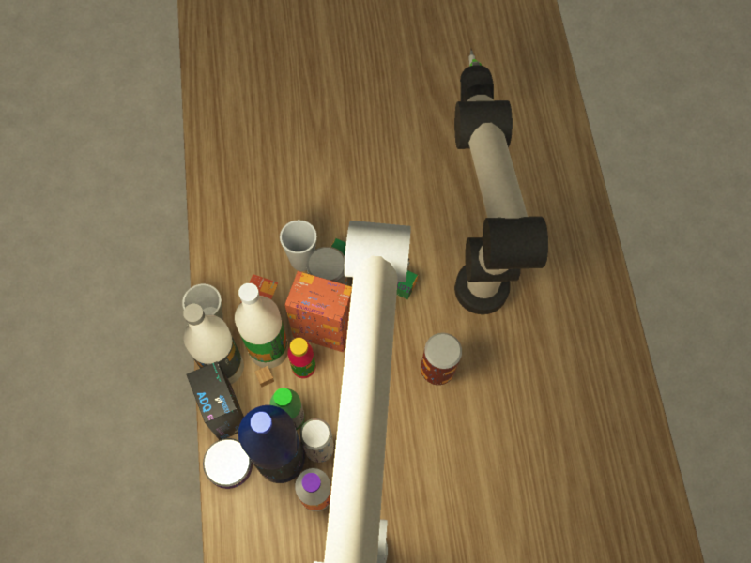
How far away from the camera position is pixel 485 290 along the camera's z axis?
1526 mm

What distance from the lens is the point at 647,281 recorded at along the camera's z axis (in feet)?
8.108

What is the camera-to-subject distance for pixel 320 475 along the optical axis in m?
1.349

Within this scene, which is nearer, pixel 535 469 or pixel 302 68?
pixel 535 469

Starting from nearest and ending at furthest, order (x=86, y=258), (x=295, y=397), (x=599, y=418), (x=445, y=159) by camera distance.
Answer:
1. (x=295, y=397)
2. (x=599, y=418)
3. (x=445, y=159)
4. (x=86, y=258)

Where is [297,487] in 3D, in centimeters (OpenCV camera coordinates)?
(-13.0, 34.1, 135.0)

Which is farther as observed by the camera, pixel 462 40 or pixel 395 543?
pixel 462 40

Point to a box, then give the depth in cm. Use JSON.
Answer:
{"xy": [216, 400], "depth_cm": 135.9}

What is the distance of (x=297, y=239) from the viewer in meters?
1.594

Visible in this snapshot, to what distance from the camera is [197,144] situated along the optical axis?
1.722m

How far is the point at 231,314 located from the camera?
158.1 cm

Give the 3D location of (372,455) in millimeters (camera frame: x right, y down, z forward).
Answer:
(-4, 207, 973)

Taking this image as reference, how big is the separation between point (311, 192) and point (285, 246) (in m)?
0.169

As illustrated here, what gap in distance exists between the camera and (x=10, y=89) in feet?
8.837

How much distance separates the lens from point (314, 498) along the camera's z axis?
133.8 cm

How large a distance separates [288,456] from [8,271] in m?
1.543

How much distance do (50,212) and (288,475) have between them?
1.511m

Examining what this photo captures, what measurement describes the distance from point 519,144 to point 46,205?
1553 millimetres
